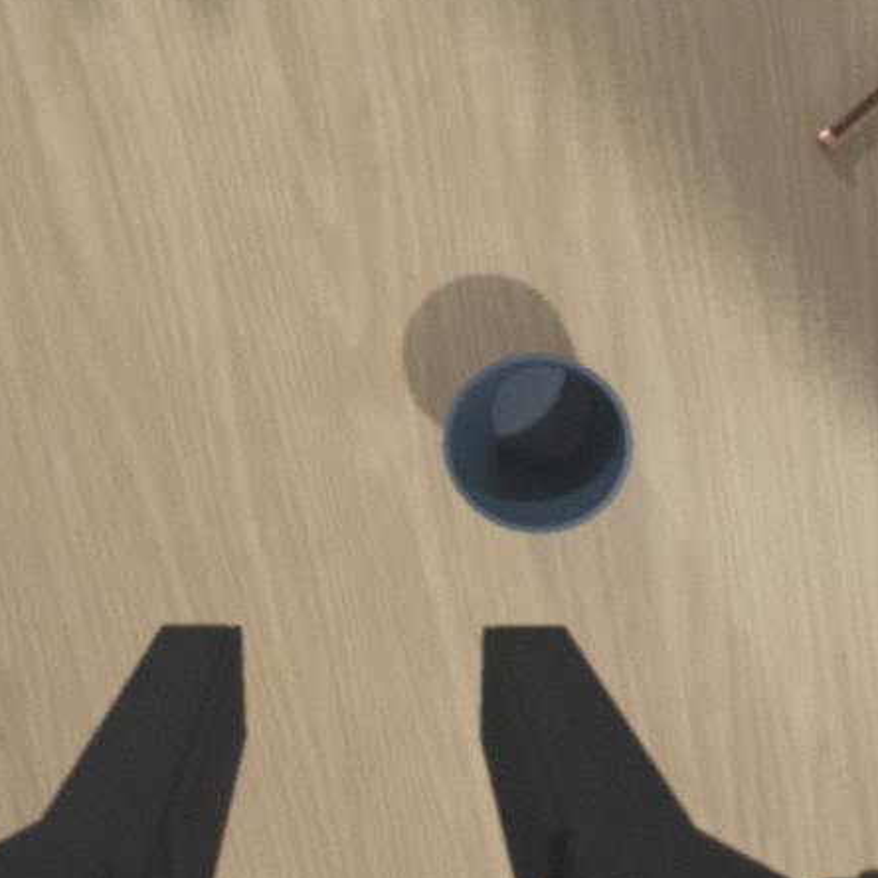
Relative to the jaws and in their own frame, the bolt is 0.219 metres to the right, 0.111 metres up and 0.297 metres forward.
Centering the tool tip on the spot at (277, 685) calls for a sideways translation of 0.050 metres to the left.
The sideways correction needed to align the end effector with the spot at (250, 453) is 0.065 metres to the left.
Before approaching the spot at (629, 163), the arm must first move 0.131 metres to the right and 0.093 metres up.
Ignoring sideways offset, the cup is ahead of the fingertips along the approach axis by 0.331 metres.
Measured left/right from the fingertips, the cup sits 0.096 metres to the right.
